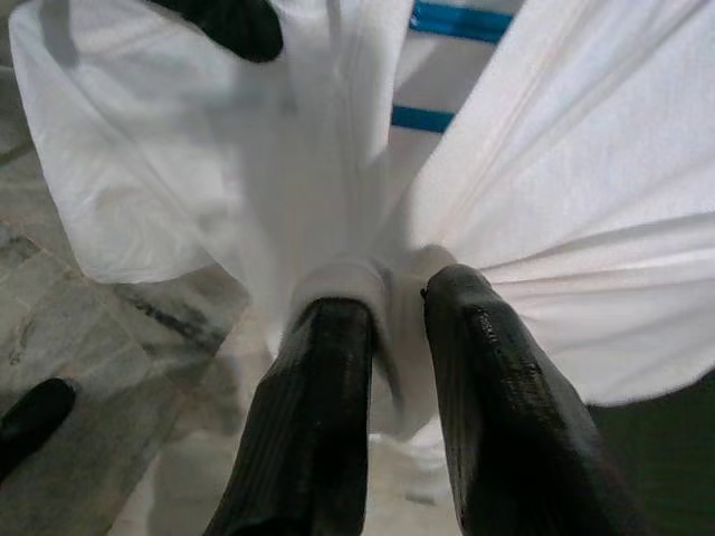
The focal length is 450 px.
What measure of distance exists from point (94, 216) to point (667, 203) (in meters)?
0.363

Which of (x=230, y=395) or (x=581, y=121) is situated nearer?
(x=581, y=121)

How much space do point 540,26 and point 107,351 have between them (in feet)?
2.776

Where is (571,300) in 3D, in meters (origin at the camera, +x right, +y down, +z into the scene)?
(0.061, 0.011, 0.129)

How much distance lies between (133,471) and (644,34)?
2.724ft

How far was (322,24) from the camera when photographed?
161mm

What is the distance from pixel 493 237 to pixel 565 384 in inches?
2.32

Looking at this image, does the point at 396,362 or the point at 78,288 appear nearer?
the point at 396,362

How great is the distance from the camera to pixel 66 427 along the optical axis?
28.16 inches

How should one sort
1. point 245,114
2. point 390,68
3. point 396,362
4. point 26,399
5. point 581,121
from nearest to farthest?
point 396,362 → point 581,121 → point 390,68 → point 245,114 → point 26,399

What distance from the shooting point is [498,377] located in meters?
0.061

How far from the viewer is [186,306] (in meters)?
0.837

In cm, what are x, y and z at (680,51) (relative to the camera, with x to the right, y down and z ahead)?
(7.4, -4.8, 10.3)

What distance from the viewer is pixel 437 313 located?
0.270 feet

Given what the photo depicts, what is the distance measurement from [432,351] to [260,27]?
0.476 feet

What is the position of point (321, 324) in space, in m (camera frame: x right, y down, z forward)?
(-0.006, 0.009, 0.070)

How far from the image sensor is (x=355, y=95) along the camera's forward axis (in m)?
0.152

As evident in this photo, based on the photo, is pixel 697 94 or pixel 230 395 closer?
pixel 697 94

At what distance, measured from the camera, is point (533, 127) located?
10.9 cm

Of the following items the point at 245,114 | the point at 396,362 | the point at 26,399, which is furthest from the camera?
the point at 26,399

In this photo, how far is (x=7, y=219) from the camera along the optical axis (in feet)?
2.751

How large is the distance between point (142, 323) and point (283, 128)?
708 mm

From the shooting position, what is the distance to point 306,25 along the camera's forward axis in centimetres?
16.6
